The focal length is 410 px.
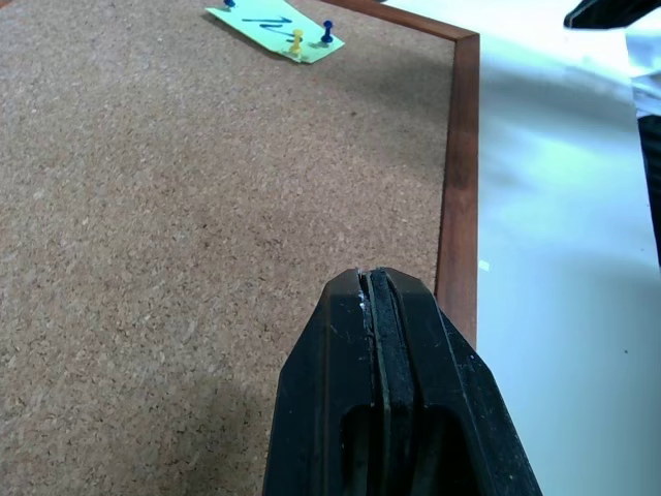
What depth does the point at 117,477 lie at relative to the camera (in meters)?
0.117

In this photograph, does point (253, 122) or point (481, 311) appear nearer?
point (481, 311)

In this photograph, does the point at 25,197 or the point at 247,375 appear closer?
the point at 247,375

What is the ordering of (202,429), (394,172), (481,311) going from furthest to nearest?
(394,172) → (481,311) → (202,429)

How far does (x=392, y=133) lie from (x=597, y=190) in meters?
0.131

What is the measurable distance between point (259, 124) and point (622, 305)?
20.2 centimetres

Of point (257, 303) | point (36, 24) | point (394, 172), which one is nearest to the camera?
point (257, 303)

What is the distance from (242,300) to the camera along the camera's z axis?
15.4 cm

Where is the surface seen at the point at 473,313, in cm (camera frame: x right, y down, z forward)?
(5.9, 2.7, 16.9)

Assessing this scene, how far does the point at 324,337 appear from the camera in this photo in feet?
0.220

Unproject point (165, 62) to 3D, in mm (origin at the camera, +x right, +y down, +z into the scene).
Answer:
(-93, -105, 226)

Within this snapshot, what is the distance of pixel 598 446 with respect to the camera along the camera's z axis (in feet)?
0.513

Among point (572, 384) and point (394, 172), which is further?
point (394, 172)

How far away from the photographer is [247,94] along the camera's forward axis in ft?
0.725

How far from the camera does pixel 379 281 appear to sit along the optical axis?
8.1 cm

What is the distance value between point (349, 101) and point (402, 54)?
0.239 ft

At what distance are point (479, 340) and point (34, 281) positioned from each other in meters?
0.174

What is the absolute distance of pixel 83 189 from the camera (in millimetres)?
170

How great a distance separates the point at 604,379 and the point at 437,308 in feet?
0.487

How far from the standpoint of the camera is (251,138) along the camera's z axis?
0.665 ft

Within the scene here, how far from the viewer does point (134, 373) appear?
134mm

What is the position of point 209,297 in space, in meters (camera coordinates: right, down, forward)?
(-0.046, 0.018, 0.153)

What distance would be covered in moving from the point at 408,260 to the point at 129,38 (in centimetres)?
20.5
